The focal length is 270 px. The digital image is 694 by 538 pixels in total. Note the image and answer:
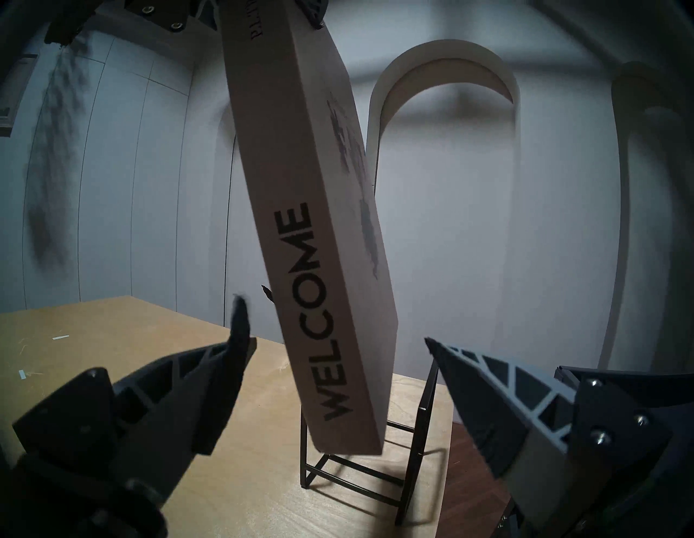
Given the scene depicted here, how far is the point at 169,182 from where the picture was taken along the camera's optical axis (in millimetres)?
2095

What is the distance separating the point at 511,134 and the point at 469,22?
683mm

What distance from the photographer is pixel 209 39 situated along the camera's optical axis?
2028 millimetres

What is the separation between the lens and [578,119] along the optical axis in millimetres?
1014

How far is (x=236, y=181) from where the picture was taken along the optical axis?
7.108 feet

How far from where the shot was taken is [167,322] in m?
0.72

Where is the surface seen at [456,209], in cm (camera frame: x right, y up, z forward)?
(64.7, 32.9, 146.3)

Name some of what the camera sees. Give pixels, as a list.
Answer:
- black wire rack (375, 473)

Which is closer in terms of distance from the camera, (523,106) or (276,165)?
(276,165)

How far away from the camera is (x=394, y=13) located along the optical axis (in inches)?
53.51

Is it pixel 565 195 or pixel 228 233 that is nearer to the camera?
pixel 565 195

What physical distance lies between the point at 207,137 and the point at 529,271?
2427 millimetres

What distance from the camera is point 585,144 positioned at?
1014mm

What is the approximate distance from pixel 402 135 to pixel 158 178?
76.70 inches

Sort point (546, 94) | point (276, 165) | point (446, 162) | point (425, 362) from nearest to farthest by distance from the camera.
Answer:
point (276, 165) < point (546, 94) < point (446, 162) < point (425, 362)

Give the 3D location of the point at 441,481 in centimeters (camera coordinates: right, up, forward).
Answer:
(11.5, -25.1, 27.1)

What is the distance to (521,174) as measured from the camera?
1.16 m

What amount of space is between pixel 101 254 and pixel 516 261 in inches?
103.93
